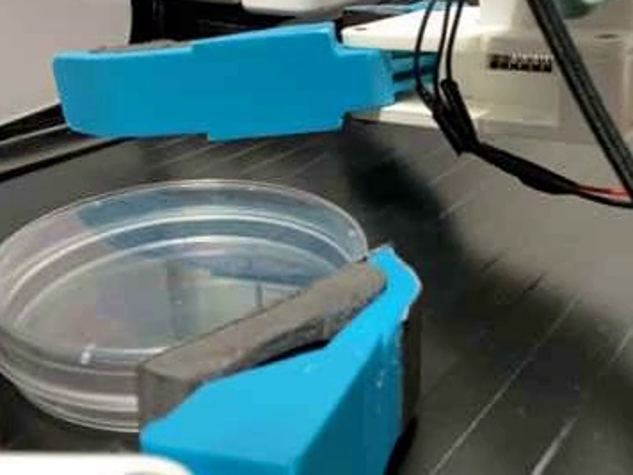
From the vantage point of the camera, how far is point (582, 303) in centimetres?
19.9

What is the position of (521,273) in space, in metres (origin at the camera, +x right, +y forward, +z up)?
(0.055, 0.212, -0.010)

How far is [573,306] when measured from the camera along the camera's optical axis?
0.20m

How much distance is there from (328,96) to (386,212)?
47 millimetres

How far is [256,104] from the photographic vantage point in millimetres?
218

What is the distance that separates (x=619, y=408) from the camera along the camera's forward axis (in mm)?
164

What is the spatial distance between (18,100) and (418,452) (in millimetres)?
226

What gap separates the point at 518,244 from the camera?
22.5 cm

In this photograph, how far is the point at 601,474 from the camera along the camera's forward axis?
14.8cm

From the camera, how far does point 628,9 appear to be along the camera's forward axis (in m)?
0.17

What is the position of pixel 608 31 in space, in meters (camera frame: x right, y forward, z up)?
(0.066, 0.174, 0.047)

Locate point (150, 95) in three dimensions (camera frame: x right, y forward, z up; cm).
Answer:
(-4.5, 22.2, 3.9)

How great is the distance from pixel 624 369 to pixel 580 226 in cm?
6.8

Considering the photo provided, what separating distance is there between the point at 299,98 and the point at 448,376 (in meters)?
0.09

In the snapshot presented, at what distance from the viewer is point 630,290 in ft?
0.67

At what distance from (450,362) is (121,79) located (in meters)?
0.12

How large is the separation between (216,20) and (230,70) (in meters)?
0.16

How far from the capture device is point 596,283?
0.21m
